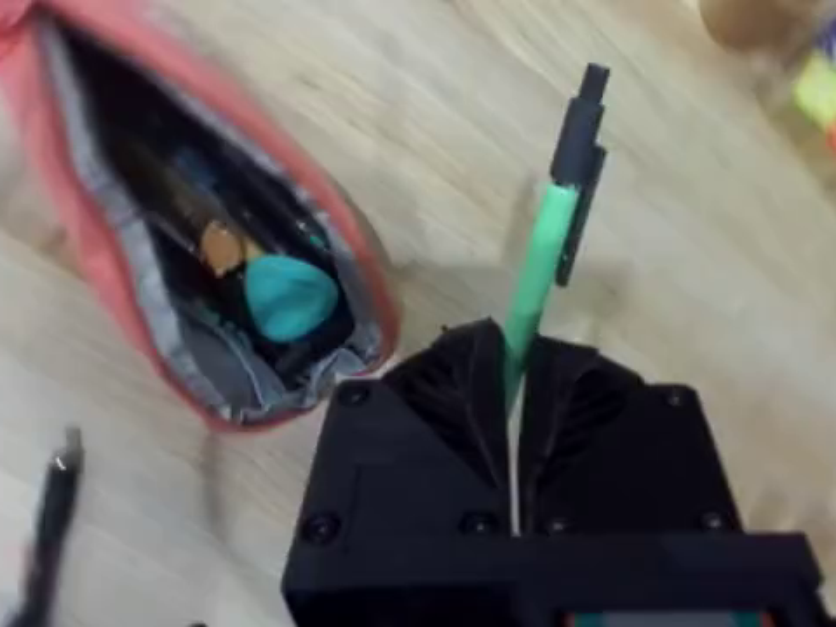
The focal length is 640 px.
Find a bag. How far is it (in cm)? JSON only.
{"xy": [229, 258], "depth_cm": 28.8}
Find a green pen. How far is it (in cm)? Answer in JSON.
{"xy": [580, 155], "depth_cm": 17.9}
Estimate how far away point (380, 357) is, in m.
0.282
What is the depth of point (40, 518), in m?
0.293
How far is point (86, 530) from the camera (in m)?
0.304
